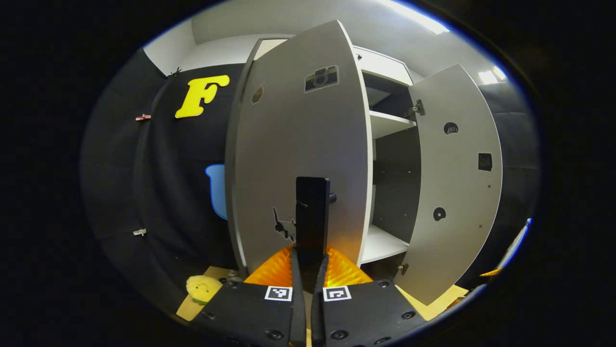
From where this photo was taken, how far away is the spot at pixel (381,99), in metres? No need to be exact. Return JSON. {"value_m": 0.45}
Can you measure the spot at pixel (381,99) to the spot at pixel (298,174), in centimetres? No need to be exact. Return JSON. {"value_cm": 52}
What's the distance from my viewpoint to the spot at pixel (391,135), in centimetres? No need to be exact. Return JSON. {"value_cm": 46}
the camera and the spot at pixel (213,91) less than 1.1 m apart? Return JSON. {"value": true}
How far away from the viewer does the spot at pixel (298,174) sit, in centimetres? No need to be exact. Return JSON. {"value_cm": 15}
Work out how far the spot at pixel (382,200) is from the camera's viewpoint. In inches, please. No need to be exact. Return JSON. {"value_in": 21}
